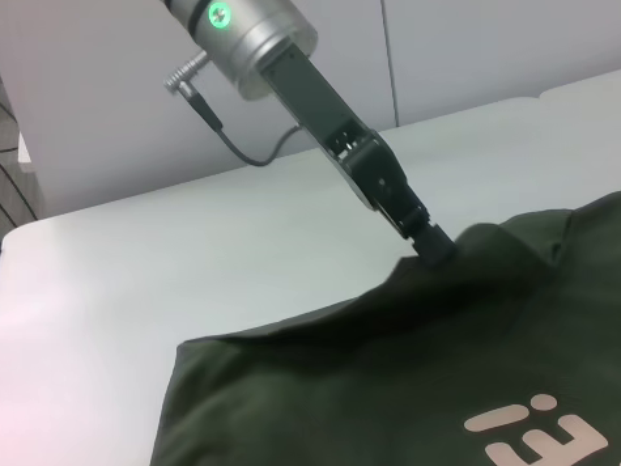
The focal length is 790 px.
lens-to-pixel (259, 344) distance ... 521 millimetres.
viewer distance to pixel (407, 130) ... 899 millimetres.
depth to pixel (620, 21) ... 945 millimetres.
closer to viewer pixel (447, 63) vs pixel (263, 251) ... Pixel (263, 251).
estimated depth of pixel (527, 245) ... 564 millimetres.
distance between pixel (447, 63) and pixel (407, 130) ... 91 millimetres.
